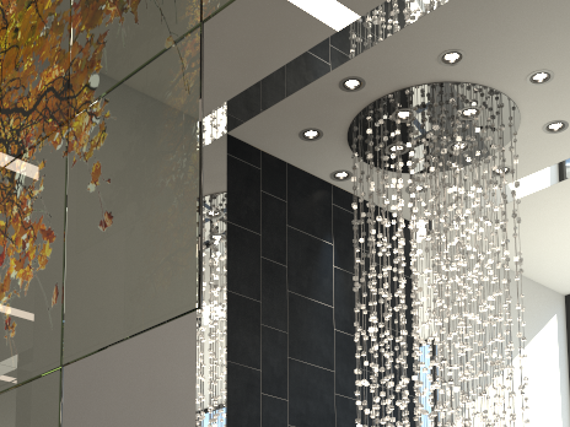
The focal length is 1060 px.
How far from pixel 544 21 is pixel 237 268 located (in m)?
2.66

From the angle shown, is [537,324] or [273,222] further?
[537,324]

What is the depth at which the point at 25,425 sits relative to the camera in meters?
2.28

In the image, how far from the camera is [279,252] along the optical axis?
8.83m

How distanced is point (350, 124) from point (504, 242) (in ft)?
4.94

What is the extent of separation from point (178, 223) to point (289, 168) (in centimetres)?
718

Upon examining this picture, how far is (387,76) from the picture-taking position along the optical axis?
8216 millimetres

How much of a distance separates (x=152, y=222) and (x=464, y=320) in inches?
239

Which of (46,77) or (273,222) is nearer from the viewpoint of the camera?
(46,77)

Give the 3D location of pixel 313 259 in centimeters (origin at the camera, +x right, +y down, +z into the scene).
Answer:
(24, 38, 911)

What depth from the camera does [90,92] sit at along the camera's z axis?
2.44 metres

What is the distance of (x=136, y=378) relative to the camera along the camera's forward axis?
7326 millimetres

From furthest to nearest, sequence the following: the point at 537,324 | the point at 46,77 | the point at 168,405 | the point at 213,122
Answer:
the point at 537,324
the point at 213,122
the point at 168,405
the point at 46,77

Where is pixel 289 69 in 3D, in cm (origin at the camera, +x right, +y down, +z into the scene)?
(2, -96, 810)

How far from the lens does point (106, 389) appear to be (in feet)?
23.3

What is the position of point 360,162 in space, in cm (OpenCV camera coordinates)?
(61, -38, 929)

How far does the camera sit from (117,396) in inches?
281

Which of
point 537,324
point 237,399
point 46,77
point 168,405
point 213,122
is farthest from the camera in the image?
point 537,324

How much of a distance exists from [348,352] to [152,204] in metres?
7.05

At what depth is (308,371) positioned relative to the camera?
28.3ft

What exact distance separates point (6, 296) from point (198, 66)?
73cm

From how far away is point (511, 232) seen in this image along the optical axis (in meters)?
10.5

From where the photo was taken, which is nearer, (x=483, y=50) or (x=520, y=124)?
(x=483, y=50)
